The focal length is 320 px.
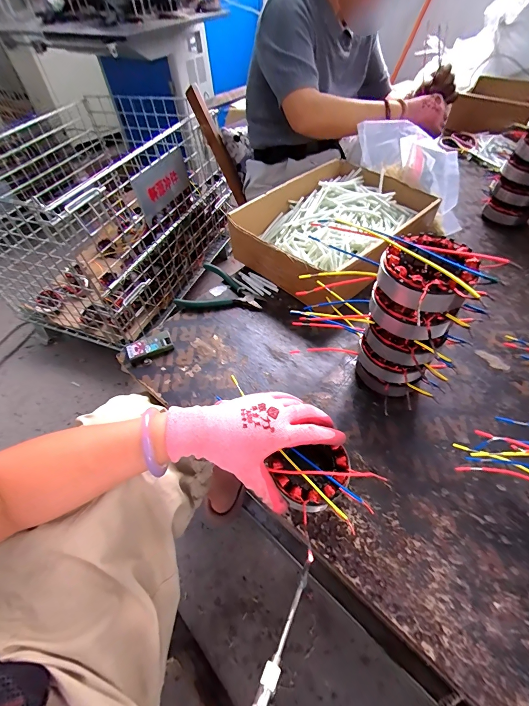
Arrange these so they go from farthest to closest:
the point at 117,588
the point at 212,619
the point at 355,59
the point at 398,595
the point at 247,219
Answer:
the point at 355,59 > the point at 212,619 > the point at 247,219 > the point at 117,588 > the point at 398,595

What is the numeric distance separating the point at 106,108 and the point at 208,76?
55.4 cm

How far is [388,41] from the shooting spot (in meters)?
1.410

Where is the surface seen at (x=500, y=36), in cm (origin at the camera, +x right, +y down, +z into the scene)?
(72.2, -96.6, 97.6)

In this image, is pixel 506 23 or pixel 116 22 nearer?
pixel 506 23

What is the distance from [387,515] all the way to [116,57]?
64.48 inches

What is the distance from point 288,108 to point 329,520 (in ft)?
2.717

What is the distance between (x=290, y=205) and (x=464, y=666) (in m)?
0.675

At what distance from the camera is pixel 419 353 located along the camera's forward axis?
34.3cm

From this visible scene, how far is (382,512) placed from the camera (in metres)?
0.346

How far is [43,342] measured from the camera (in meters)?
1.301

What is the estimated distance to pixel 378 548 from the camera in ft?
1.063

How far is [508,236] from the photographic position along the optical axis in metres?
0.649

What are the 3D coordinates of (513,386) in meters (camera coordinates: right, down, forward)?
(0.339, 0.046, 0.434)

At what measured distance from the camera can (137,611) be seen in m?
0.367

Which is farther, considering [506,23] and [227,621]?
[506,23]

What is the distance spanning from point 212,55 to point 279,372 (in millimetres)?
1718

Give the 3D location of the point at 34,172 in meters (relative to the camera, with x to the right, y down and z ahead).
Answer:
(-0.961, -0.751, 1.331)

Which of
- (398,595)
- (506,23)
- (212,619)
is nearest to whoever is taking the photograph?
(398,595)

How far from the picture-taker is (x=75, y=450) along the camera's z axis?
30.6 cm

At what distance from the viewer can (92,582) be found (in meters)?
0.341

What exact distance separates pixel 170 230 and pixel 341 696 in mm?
1273

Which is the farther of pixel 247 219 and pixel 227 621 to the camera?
pixel 227 621
